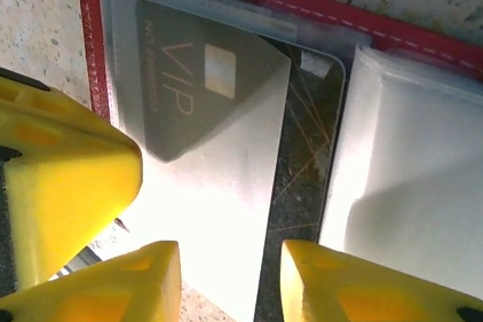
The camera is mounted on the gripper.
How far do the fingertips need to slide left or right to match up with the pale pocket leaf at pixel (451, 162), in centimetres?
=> Maybe 3.6 centimetres to the right.
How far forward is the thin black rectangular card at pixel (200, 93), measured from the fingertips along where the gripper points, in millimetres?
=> It's 33 millimetres.
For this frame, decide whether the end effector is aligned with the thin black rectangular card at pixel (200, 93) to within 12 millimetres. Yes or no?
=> no
